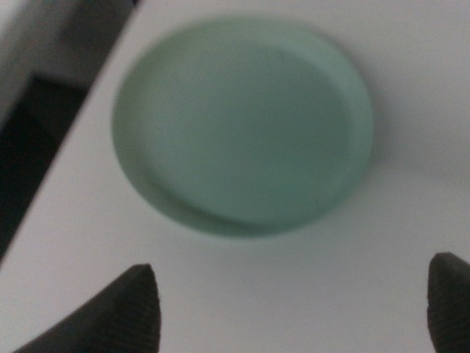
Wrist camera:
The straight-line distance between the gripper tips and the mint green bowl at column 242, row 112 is 24.0 cm.
